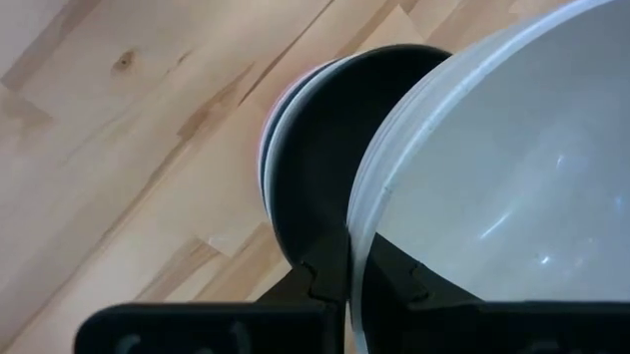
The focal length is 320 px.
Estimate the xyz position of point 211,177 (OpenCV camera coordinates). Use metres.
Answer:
(-0.093, 0.000, 0.290)

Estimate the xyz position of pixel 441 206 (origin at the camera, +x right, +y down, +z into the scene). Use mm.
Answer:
(57, 13, 144)

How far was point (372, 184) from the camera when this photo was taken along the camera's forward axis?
3.50 inches

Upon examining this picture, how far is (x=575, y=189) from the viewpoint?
14.5 cm

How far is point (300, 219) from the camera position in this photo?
0.174 meters

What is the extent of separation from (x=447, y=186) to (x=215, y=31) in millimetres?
219

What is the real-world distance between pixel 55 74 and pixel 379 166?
26.6 cm

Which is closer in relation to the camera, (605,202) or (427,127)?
(427,127)

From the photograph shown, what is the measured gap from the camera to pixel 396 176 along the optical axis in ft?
0.259

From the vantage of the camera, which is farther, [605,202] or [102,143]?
[102,143]

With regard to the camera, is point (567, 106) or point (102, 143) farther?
point (102, 143)

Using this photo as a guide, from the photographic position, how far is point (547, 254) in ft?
0.509

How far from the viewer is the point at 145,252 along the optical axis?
0.292 m

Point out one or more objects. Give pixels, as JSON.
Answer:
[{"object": "black bowl", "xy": [316, 147]}]

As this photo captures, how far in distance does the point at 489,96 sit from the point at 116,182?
277mm

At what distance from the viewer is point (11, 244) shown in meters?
0.260

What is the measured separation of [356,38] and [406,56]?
0.493ft

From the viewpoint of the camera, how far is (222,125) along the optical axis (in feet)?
0.921
